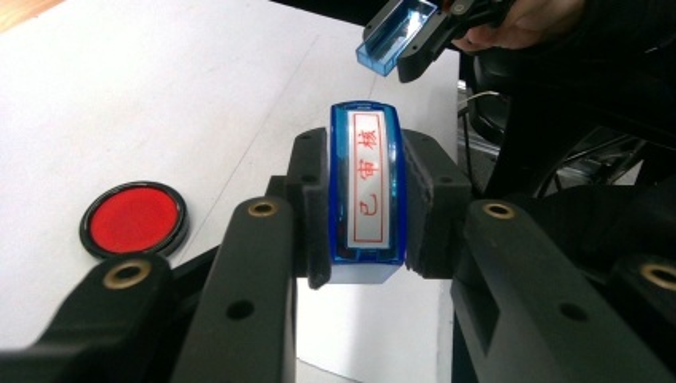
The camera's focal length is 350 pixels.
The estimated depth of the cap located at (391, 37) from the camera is 20.9 cm.
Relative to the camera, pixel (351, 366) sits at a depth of 21.8 cm.
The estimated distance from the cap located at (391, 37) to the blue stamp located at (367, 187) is 14.5 cm.
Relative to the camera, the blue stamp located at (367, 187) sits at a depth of 9.9 cm.
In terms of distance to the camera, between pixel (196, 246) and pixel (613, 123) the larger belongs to pixel (613, 123).
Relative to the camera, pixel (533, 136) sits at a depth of 39.9 cm.
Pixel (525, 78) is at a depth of 33.2 cm.
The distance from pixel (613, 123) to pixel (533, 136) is 8.2 cm.
